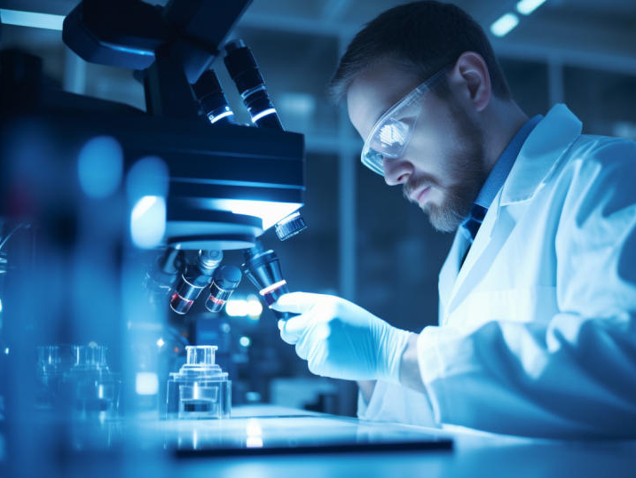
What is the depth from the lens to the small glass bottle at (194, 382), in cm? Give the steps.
Edges: (198, 345), (198, 419)
Actual span across the line of sight ≈ 13.7 cm
Span in pixels = 419 - 345 = 74 px
Focal length ≈ 610 px
Depth = focal length * actual span / span in pixels = 610 * 13.7 / 74 = 112.9 cm
